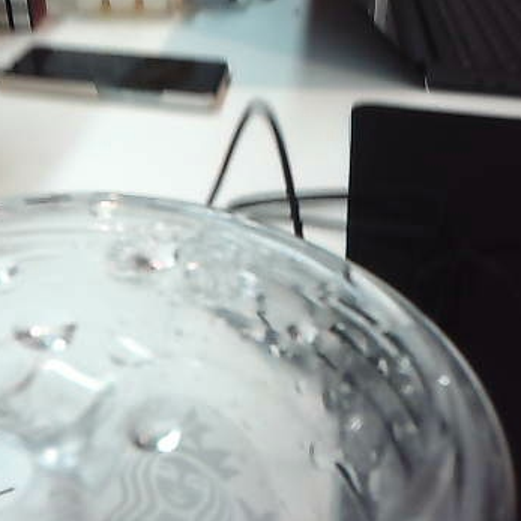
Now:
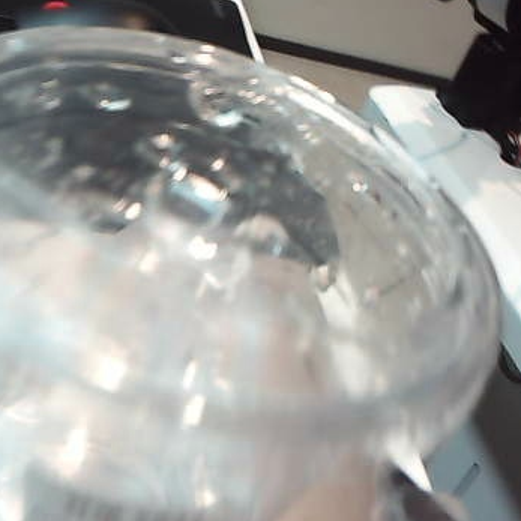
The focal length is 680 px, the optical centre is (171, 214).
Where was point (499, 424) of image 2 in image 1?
out of view
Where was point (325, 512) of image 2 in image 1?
out of view
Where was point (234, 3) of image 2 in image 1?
out of view
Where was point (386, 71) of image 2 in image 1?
out of view
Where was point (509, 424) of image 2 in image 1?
out of view
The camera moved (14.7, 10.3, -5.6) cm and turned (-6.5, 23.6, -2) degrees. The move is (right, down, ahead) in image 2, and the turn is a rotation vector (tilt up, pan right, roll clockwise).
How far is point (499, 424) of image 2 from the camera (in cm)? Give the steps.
In image 1: out of view, so can't triangulate
Estimated depth: about 49.5 cm
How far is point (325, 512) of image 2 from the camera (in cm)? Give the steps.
In image 1: out of view, so can't triangulate
Estimated depth: about 21.1 cm
